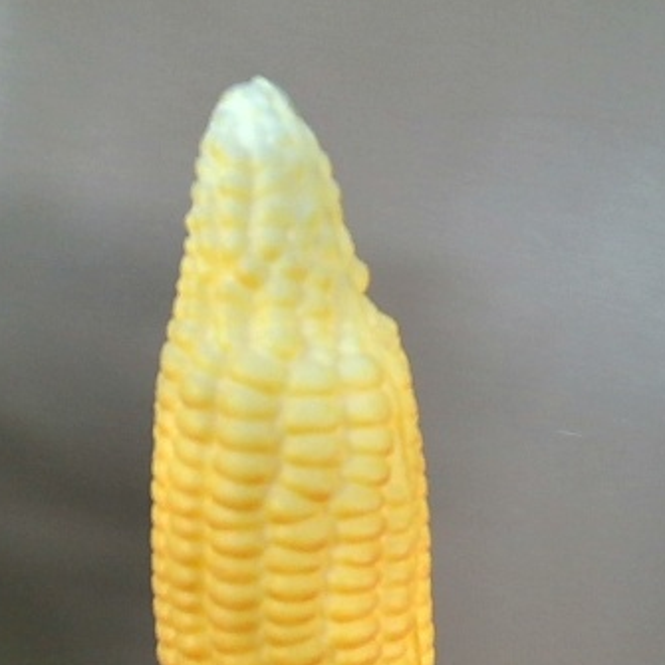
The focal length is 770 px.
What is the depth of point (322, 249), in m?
0.105
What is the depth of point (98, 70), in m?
0.339
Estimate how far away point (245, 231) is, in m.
0.102
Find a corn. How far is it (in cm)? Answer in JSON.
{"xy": [290, 515], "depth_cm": 10.0}
